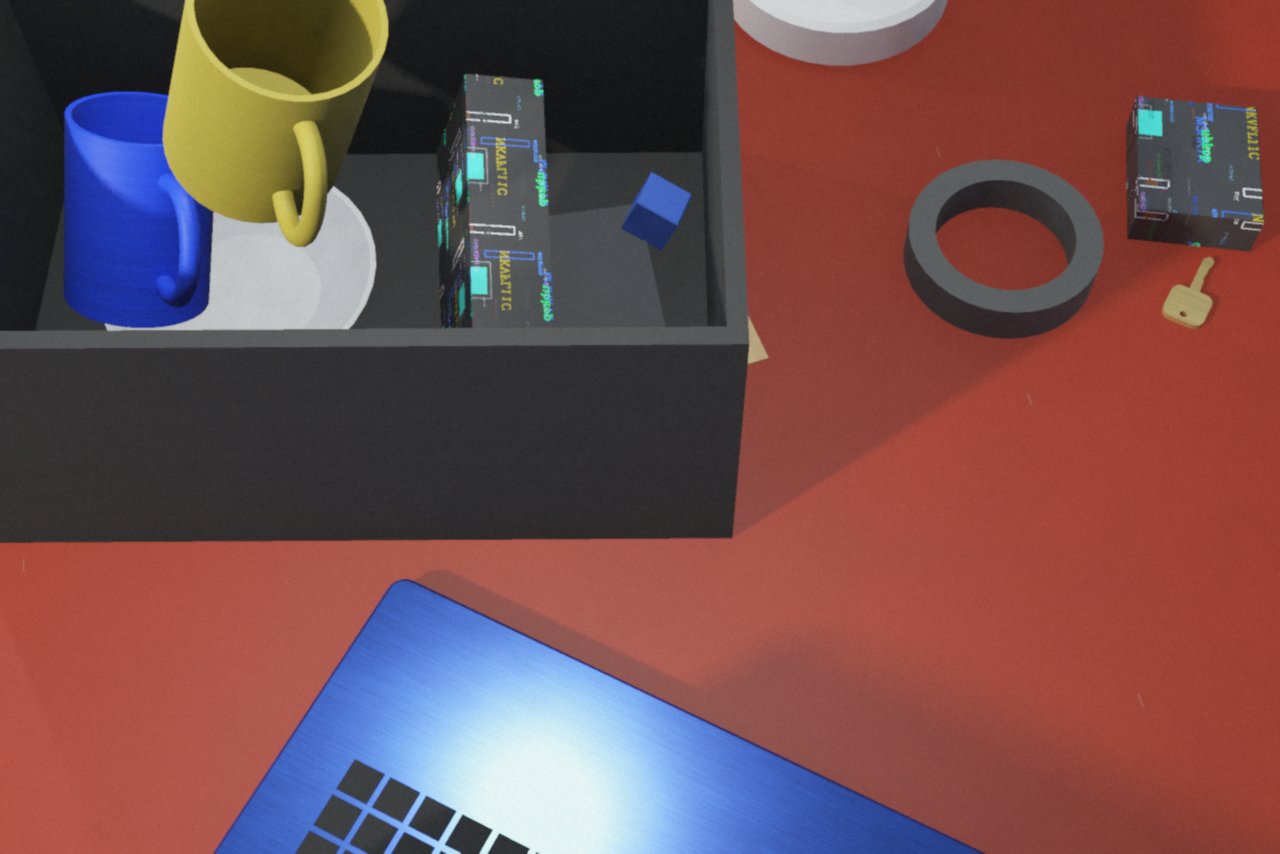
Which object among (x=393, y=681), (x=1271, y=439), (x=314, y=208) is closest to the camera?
(x=314, y=208)

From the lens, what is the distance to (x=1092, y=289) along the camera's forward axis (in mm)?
961

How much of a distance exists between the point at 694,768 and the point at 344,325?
29.8 centimetres

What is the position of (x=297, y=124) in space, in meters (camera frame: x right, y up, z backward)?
(-0.148, 0.131, -0.759)

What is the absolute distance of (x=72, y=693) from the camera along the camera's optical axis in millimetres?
836

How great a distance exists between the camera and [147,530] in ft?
2.852

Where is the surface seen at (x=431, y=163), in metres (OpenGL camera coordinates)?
(-0.120, 0.151, -1.007)

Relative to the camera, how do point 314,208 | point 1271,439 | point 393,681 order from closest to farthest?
point 314,208 → point 393,681 → point 1271,439

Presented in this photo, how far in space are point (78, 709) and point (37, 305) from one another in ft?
0.783

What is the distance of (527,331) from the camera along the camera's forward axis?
2.426ft

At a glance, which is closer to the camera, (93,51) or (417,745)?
(417,745)

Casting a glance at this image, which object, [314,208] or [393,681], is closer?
[314,208]

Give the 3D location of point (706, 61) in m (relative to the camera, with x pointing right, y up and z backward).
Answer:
(0.036, 0.195, -0.939)

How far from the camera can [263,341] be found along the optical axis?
0.737 metres

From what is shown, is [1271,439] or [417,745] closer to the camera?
[417,745]

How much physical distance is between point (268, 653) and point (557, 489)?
161mm

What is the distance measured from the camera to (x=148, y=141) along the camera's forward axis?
90.8 cm

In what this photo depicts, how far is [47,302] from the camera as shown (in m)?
0.955

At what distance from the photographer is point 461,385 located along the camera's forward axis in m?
0.761

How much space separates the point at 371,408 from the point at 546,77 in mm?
266

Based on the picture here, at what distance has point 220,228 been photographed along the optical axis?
97.3 centimetres

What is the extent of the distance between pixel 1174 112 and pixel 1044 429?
0.710ft
